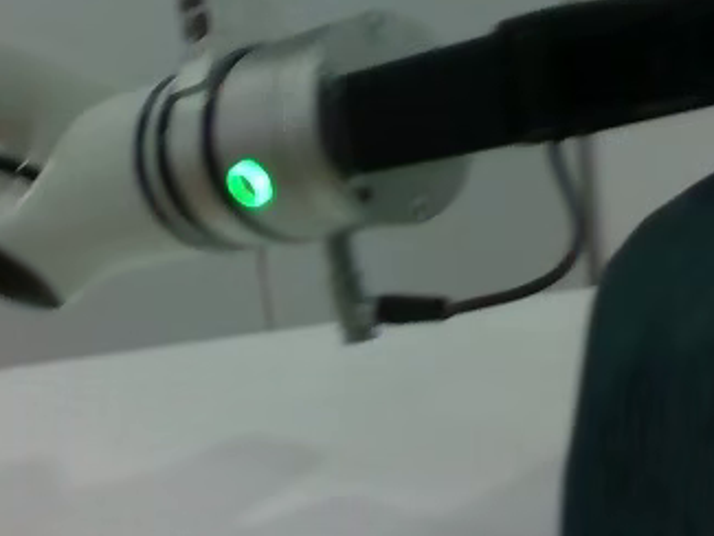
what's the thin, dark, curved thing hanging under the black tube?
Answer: it looks like a cable with a plug on its end.
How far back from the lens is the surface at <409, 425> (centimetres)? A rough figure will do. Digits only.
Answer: 58
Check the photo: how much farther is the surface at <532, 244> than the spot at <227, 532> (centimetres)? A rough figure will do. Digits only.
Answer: 97
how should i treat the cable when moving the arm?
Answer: leave it some slack and don't tug it.
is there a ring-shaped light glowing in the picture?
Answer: yes, there's a ring-shaped light glowing.
